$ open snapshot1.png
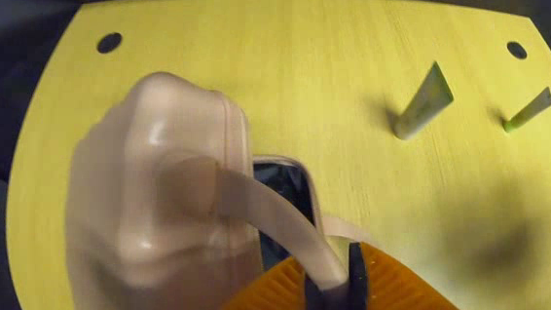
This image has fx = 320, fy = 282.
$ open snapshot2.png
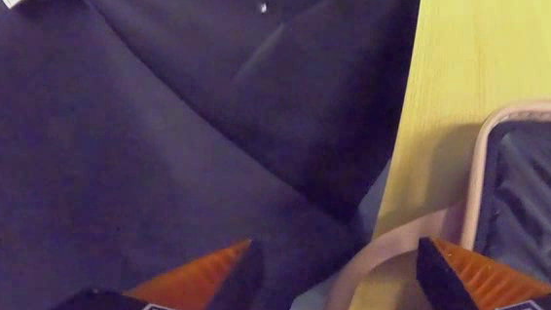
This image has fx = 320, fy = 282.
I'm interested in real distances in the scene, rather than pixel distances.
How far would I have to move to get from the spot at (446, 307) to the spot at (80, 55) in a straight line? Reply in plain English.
Just about 34.6 cm.
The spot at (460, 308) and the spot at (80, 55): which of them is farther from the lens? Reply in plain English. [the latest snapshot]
the spot at (80, 55)
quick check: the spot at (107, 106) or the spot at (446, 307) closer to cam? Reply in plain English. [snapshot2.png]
The spot at (446, 307) is nearer.
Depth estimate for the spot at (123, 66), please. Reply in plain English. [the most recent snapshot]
Roughly 28.9 cm.
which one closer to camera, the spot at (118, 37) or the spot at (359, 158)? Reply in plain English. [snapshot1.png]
The closer one is the spot at (359, 158).
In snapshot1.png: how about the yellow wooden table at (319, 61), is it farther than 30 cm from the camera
yes
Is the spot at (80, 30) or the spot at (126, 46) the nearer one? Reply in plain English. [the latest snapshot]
Closer: the spot at (80, 30)
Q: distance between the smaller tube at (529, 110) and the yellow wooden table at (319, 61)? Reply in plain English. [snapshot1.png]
32.5 cm or so.
